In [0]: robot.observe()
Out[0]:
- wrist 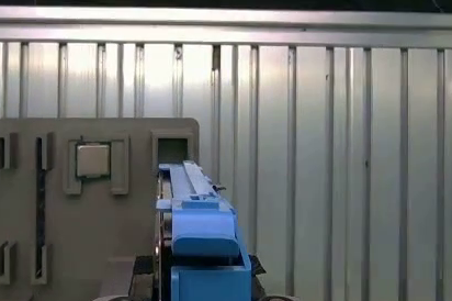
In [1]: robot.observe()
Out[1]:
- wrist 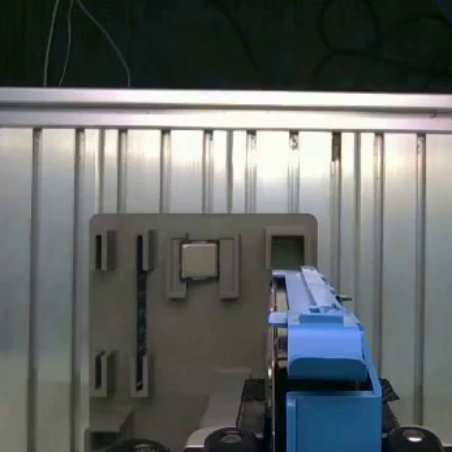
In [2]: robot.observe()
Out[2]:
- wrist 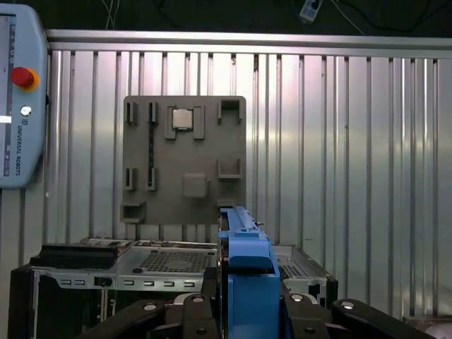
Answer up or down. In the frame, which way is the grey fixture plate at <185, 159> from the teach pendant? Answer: down
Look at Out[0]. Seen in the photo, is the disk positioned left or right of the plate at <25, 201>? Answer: right
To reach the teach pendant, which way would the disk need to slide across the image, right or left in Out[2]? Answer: left
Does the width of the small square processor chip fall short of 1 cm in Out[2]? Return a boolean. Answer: false
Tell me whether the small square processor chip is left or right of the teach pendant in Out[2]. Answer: right
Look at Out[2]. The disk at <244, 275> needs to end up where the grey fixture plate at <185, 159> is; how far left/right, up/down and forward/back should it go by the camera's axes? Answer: left: 7.4 cm, up: 6.6 cm, forward: 35.4 cm
